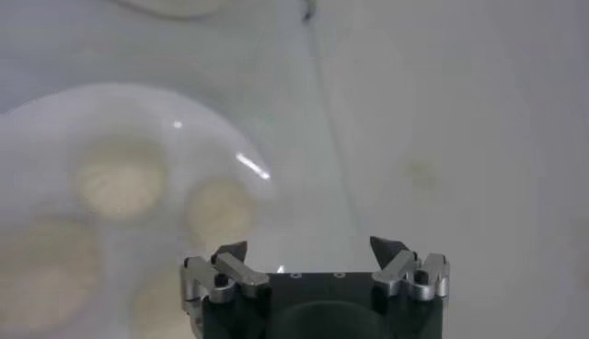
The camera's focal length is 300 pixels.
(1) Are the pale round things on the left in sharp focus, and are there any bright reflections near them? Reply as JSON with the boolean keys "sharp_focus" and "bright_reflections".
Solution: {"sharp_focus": false, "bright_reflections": true}
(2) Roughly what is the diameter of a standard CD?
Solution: About 12 cm
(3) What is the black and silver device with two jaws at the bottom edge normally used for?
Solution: Gripping and picking up objects
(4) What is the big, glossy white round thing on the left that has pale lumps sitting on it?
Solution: A plate or shallow bowl
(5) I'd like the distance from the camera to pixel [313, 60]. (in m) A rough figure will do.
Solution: 0.58
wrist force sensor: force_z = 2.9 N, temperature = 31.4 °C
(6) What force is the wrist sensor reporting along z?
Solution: 2.9 N
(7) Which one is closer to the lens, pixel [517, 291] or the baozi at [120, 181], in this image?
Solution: baozi at [120, 181]
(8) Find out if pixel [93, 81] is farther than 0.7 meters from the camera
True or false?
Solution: False
